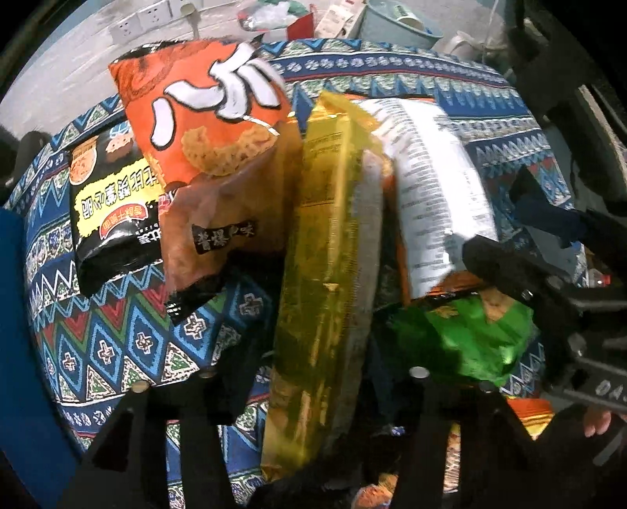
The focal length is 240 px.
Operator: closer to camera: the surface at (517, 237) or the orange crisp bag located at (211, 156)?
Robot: The orange crisp bag located at (211, 156)
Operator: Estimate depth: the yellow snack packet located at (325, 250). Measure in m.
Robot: 0.096 m
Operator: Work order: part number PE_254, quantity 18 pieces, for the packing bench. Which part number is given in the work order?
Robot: Part number PE_254
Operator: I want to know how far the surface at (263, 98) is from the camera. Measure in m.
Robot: 0.076 m
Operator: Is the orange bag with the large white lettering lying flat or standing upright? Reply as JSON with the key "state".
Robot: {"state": "lying flat"}
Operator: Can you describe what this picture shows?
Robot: Several colourful snack packets lie on a blue patterned cloth, with black gripper parts reaching in from the edges.
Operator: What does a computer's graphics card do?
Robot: It processes and produces the images shown on the screen.
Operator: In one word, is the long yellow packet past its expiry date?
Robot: Unknown
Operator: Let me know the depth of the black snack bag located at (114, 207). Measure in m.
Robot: 0.095 m
